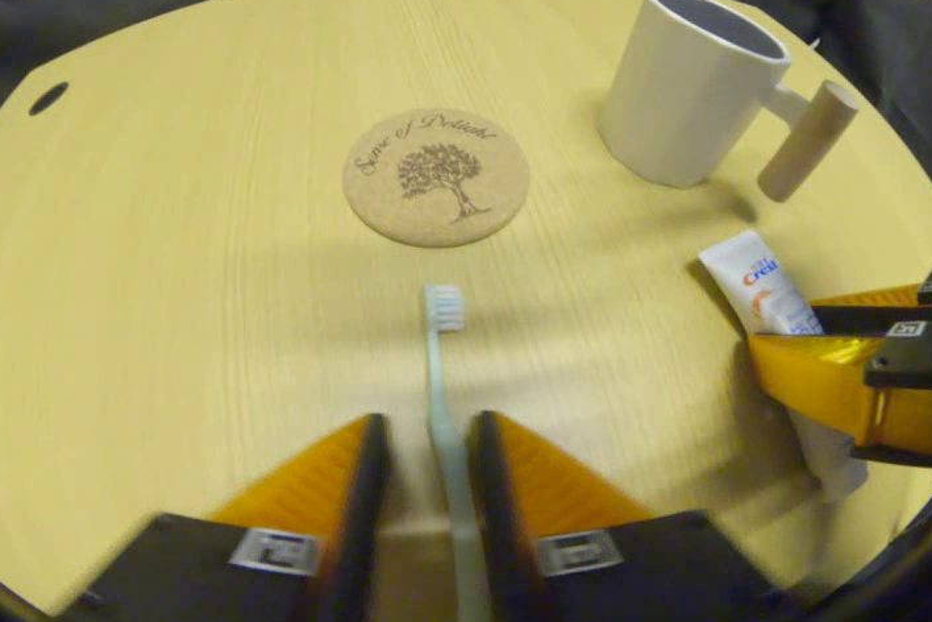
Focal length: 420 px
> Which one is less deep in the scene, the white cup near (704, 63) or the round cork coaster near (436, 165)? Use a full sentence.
For the white cup near (704, 63) versus the round cork coaster near (436, 165), closer to the camera is the white cup.
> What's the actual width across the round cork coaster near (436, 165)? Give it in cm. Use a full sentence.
Side to side, the width of the round cork coaster near (436, 165) is about 10.0 centimeters.
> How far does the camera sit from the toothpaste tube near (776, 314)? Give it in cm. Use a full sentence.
Relative to the camera, the toothpaste tube near (776, 314) sits at a depth of 15.9 centimeters.
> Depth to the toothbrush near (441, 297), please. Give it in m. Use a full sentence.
The toothbrush near (441, 297) sits 0.185 meters from the camera.
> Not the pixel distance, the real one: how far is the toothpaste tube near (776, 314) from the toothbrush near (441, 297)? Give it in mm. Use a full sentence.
The toothbrush near (441, 297) lies at a distance from the toothpaste tube near (776, 314) of about 172 millimeters.
